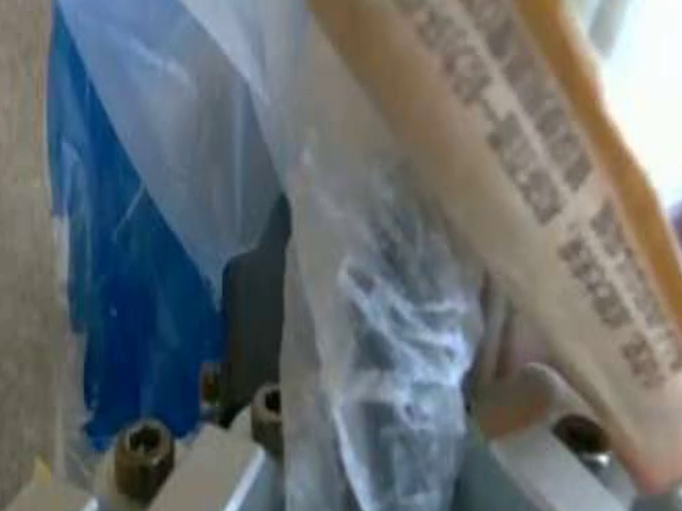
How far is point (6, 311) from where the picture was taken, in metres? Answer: 0.402 m.
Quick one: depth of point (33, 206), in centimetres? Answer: The camera is 42.6 cm from point (33, 206).
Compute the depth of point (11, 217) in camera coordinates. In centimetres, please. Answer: About 41.5 cm from the camera.
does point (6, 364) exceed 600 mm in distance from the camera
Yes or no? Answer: no
